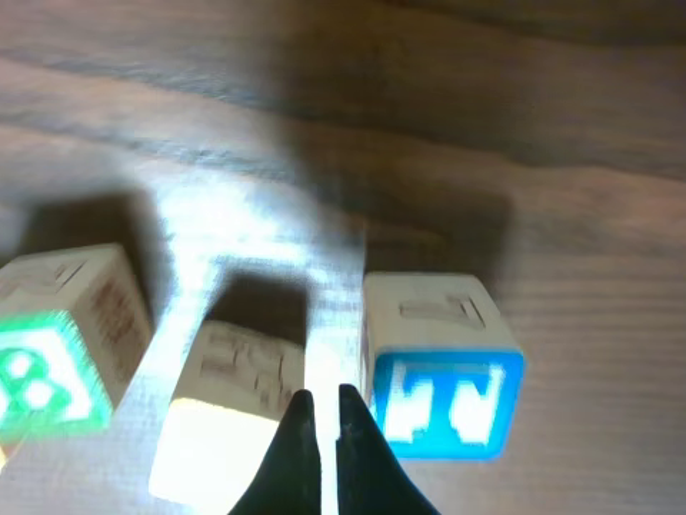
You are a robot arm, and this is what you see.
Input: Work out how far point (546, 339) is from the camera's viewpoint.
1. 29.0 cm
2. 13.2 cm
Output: 2
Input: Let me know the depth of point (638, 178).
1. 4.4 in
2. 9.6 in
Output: 1
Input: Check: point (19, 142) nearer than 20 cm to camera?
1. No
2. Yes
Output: 2
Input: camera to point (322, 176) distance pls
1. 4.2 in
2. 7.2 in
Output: 1
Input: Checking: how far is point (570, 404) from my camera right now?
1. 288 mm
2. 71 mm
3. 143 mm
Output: 3
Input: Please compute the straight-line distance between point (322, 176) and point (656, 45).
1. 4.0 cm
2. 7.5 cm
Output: 2
